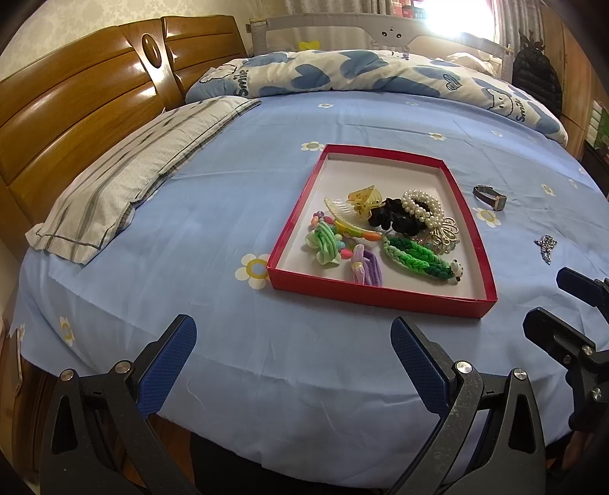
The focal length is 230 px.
Does the wristwatch at (490, 197) or the red tray at (381, 298) sit farther from the camera? Reply in plain English. The wristwatch is the more distant one.
Find the distance between the point at (283, 186) and the rolled blue-and-white quilt at (362, 76). Reply in plain English. The distance is about 720 millimetres.
is the rolled blue-and-white quilt at (362, 76) nearer to camera compared to the striped pillow at (133, 171)
Answer yes or no. No.
Which sits closer to the camera, the point at (234, 199) or the point at (460, 143), in this frame? Reply in plain English. The point at (234, 199) is closer to the camera.
Report the depth value at the point at (181, 202). Reply in plain English. Its depth is about 340 millimetres.
Is the camera more than 500 millimetres away from the point at (283, 186)? Answer yes or no. No.
